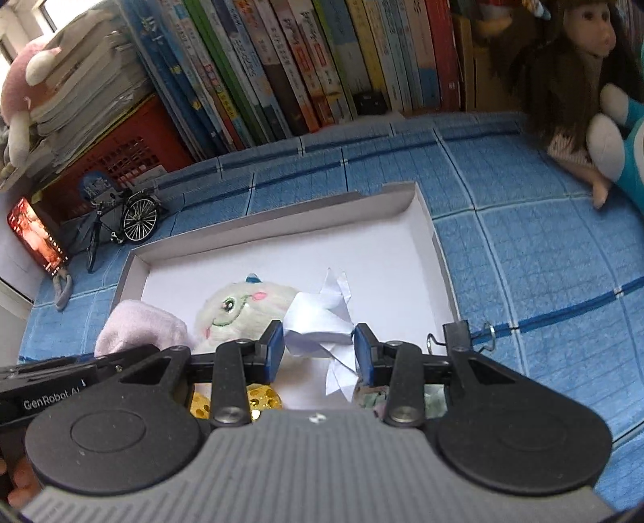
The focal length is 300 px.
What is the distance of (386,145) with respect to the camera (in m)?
0.31

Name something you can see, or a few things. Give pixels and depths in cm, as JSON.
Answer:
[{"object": "binder clip", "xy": [459, 338], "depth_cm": 14.7}, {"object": "sock", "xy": [141, 326], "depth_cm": 19.1}]

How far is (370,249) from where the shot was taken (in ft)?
0.77

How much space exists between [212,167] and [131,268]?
163mm

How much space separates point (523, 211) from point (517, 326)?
0.11m

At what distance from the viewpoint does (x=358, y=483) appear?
3.8cm

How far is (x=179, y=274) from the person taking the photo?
0.932 feet

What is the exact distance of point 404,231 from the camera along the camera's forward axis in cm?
23.4

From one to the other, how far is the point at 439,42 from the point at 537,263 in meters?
0.27

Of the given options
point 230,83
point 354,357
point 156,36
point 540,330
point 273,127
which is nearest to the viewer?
point 354,357

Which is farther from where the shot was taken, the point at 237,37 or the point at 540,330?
the point at 237,37

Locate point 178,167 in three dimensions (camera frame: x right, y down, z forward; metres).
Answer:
(-0.189, -0.120, 0.363)

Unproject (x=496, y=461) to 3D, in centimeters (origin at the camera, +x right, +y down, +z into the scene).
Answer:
(3.1, 3.6, 3.7)

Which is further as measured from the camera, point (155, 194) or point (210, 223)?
point (155, 194)

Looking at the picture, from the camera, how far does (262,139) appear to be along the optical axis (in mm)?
374

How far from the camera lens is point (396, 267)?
21.9cm

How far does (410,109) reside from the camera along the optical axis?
13.85 inches

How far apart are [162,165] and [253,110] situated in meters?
0.14
